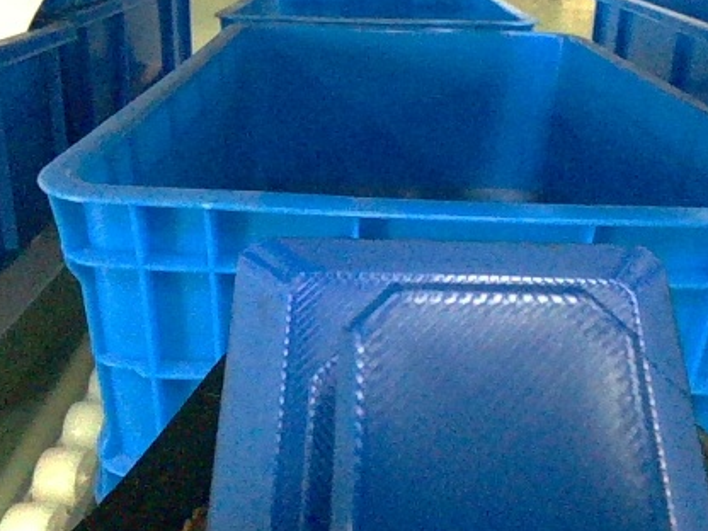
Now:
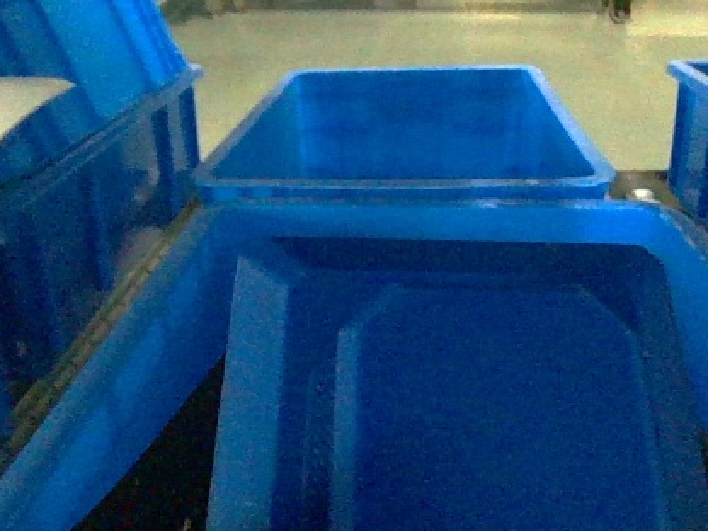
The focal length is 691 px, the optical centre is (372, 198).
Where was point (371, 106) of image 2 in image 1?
[342, 14]
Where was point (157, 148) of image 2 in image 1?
[161, 30]
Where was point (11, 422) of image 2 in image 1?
hidden
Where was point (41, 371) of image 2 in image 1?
hidden
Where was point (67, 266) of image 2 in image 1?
[104, 92]
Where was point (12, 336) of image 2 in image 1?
[72, 126]
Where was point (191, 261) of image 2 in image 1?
[230, 45]
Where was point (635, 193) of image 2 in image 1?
hidden
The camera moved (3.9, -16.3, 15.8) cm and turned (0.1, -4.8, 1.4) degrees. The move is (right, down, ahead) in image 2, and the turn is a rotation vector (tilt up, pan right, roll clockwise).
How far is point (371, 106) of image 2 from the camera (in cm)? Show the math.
In image 1: (342, 14)
Lens distortion: small
With the camera's turn undone = (342, 14) rotated by (-0.1, 4.8, -1.4) degrees = (395, 15)
Disparity in y = 15 - 106 = -91 px
Pixels from centre = 15 - 198 = -183 px
Depth = (focal length × move down - pixels from centre × move ahead) / disparity = (691 × (-16.3) - (-183) × 15.8) / (-91) = (-11263.3 - (-2891.4)) / (-91) = -8371.9 / (-91) = 92.0 cm
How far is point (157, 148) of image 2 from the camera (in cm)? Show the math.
In image 1: (161, 30)
Lens distortion: small
With the camera's turn undone = (161, 30) rotated by (-0.1, 4.8, -1.4) degrees = (219, 39)
Disparity in y = 39 - 148 = -109 px
Pixels from centre = 39 - 198 = -159 px
Depth = (focal length × move down - pixels from centre × move ahead) / disparity = (691 × (-16.3) - (-159) × 15.8) / (-109) = (-11263.3 - (-2512.2)) / (-109) = -8751.1 / (-109) = 80.3 cm
